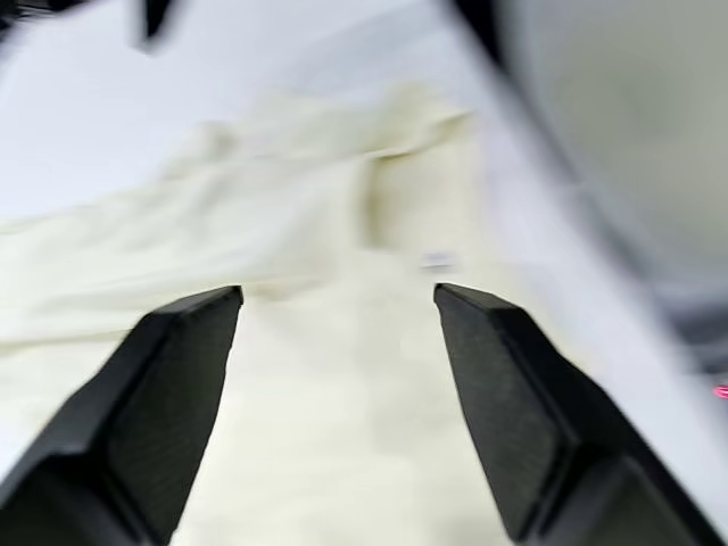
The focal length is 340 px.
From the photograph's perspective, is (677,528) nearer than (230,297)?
Yes

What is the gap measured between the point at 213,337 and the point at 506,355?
2.53 inches

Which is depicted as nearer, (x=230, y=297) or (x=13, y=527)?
(x=13, y=527)

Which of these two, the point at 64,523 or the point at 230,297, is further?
the point at 230,297

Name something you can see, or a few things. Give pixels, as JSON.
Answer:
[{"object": "fabric", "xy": [341, 377]}]

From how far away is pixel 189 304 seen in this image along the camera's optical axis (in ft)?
0.258

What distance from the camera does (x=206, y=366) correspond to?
75 millimetres

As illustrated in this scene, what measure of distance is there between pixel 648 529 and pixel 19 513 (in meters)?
0.094

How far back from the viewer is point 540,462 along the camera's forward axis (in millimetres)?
67

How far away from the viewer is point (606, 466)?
5.9 centimetres

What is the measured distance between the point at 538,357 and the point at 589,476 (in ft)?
0.073

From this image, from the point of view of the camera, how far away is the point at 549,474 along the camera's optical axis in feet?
0.212

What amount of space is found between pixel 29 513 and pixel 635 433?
99mm

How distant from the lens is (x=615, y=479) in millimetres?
58

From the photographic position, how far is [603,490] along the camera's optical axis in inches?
2.38

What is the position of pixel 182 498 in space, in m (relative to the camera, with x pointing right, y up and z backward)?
(-0.038, -0.045, -0.074)

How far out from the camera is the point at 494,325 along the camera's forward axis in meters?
0.068

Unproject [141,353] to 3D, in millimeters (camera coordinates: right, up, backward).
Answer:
(-39, -12, -62)
